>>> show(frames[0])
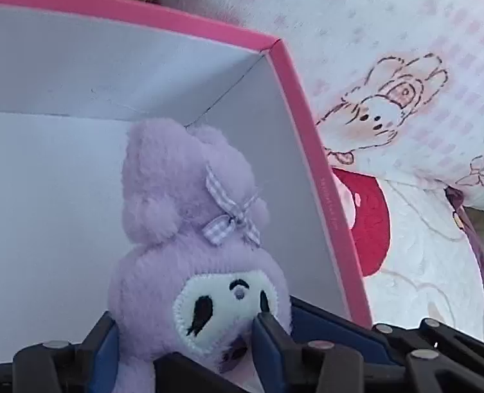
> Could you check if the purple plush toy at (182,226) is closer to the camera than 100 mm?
no
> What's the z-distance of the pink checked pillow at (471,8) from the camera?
about 322 mm
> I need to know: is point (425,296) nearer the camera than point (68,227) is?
no
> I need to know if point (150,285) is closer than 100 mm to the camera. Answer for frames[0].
no
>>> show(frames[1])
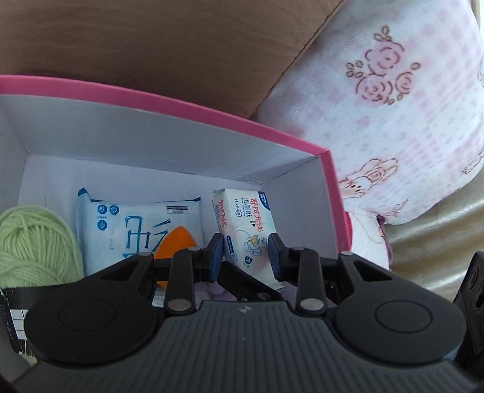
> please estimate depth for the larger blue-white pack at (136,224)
about 166 mm
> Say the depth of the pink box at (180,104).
about 130 mm
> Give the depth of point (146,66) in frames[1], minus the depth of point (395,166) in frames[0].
-357 mm
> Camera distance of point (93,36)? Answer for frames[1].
about 87 mm
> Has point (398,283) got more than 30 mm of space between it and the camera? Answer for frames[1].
yes
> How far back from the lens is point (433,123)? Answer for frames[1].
about 219 mm
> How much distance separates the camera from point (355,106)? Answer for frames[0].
about 378 mm
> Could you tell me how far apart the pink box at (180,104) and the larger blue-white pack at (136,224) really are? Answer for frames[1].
about 101 mm
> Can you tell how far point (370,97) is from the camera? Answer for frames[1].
about 189 mm
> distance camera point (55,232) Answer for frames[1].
about 102 mm
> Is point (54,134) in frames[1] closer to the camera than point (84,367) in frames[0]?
no
